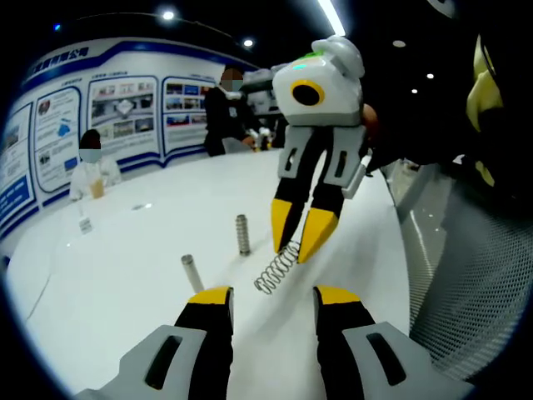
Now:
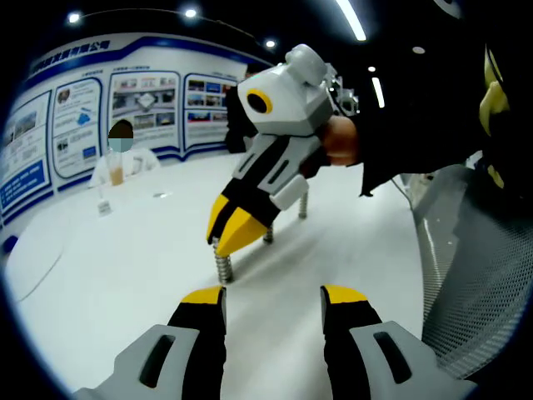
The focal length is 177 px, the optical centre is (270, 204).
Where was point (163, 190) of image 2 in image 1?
[144, 201]
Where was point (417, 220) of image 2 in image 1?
[401, 217]
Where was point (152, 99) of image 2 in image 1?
[131, 105]
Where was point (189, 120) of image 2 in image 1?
[168, 124]
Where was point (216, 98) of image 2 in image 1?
[195, 101]
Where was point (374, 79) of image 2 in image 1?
hidden
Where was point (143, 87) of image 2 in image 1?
[121, 94]
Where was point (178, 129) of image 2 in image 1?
[158, 134]
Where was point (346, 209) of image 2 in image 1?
hidden
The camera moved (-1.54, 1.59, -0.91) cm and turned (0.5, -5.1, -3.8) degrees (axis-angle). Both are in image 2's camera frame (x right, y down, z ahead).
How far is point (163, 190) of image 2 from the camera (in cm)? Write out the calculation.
Match in image 1: (144, 201)
Lens distortion: too large to triangulate
Estimated depth ≈ 47.5 cm
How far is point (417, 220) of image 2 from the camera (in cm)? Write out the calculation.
Match in image 1: (401, 217)
Lens distortion: too large to triangulate
Estimated depth ≈ 31.9 cm
